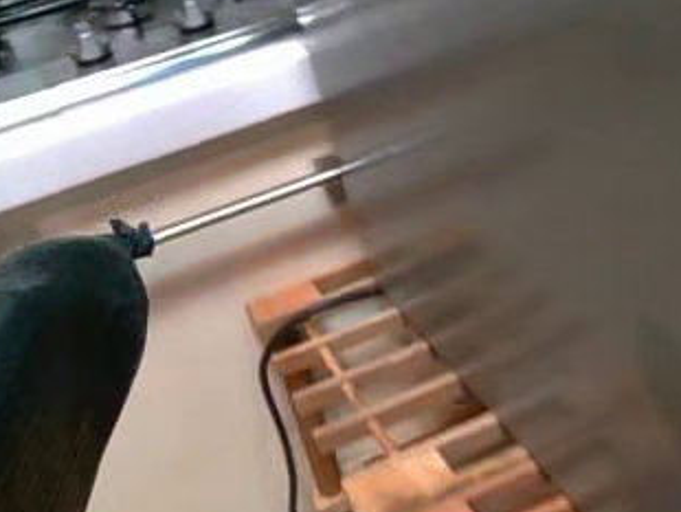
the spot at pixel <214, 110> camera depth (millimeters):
561
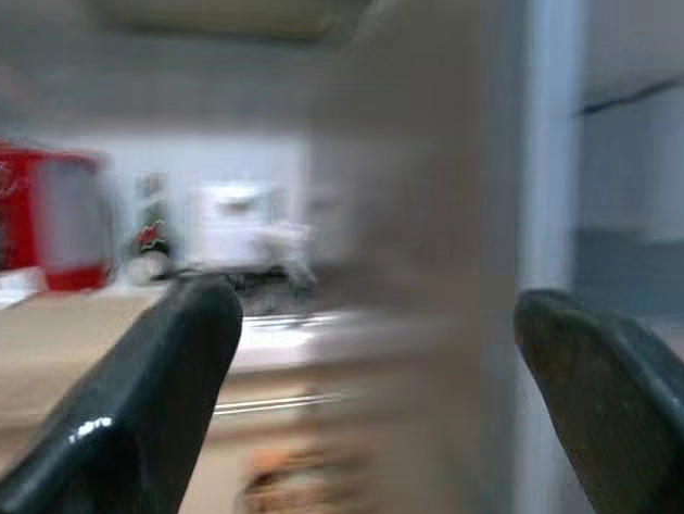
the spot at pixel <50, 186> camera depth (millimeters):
828
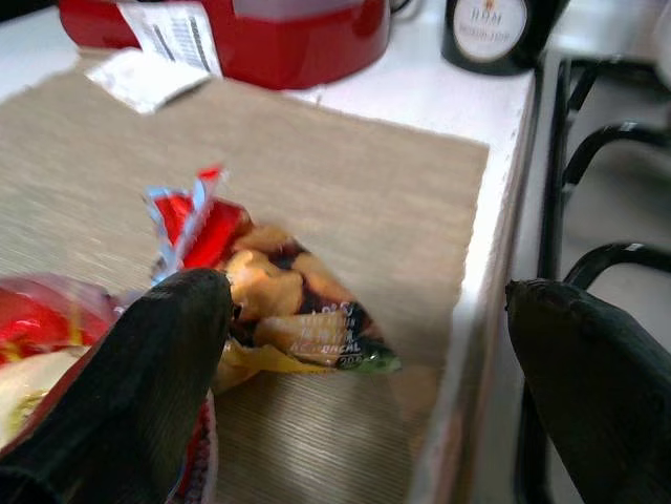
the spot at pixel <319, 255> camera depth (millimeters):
188
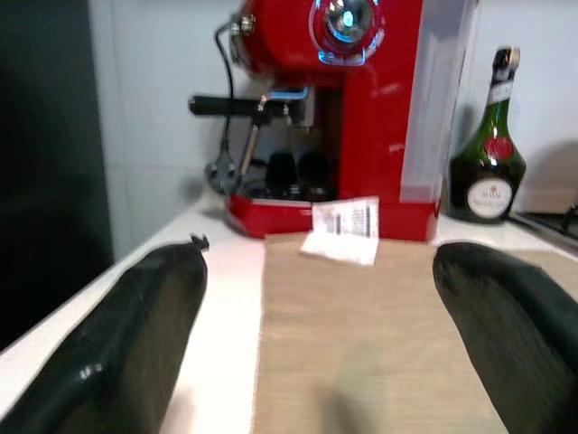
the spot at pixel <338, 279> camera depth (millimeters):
314
